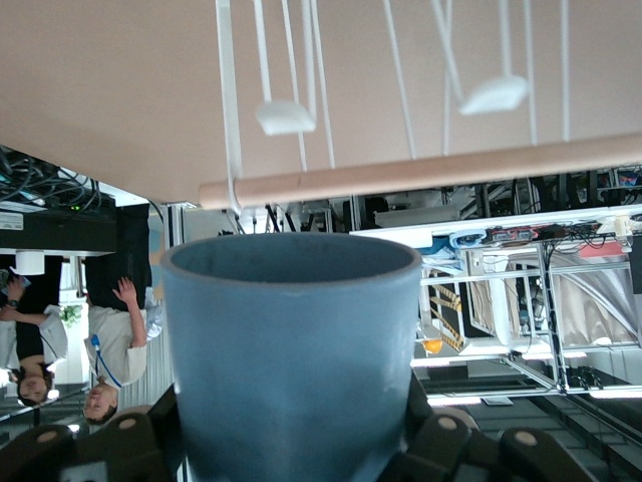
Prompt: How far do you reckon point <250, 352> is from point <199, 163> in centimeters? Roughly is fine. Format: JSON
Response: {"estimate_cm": 63}

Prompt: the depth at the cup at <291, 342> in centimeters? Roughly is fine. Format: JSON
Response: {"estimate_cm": 8}

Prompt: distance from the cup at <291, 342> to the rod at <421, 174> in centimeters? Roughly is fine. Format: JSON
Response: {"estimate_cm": 12}

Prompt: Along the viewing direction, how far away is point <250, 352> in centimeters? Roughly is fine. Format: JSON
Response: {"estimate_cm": 8}

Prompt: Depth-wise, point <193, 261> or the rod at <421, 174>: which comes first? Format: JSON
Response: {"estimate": "point <193, 261>"}

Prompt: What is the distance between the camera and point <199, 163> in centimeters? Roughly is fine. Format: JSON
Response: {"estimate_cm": 65}

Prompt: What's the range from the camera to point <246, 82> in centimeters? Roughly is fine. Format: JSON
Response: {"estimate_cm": 42}

